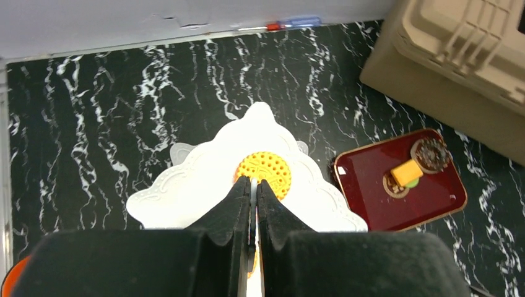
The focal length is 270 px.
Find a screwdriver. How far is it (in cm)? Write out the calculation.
Pixel: (298, 23)
Endpoints: (239, 28), (321, 21)
Span in pixels = √((321 - 239)² + (28 - 21)²) = 82 px
True span ≈ 18.0 cm
Distance = focal length · true span / span in pixels = 270 · 18.0 / 82 = 59.3 cm
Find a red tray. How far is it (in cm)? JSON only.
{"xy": [436, 198], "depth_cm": 52.0}
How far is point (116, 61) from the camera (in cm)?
51.5
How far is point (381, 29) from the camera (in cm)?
58.2
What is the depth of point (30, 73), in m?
0.49
